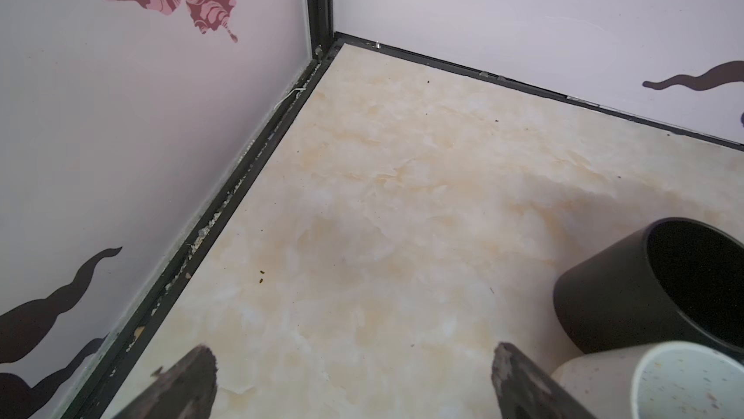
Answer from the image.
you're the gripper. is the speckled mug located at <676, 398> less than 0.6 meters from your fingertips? yes
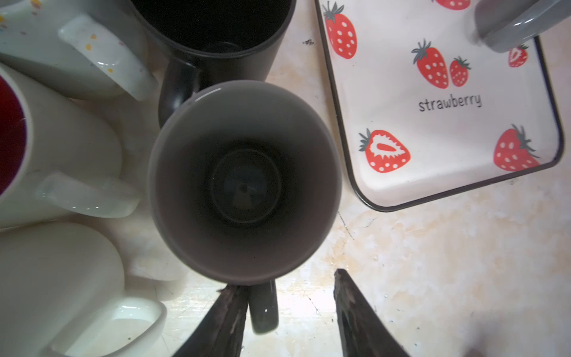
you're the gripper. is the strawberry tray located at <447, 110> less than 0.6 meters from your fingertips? yes
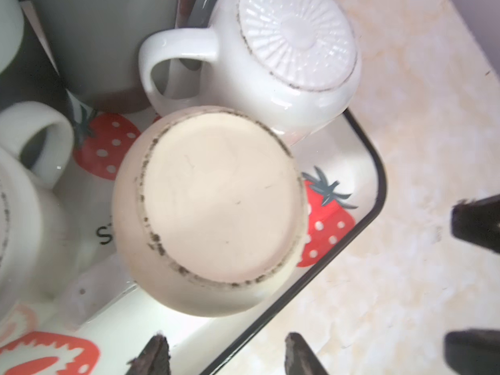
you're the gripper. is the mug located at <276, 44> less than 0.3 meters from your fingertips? yes
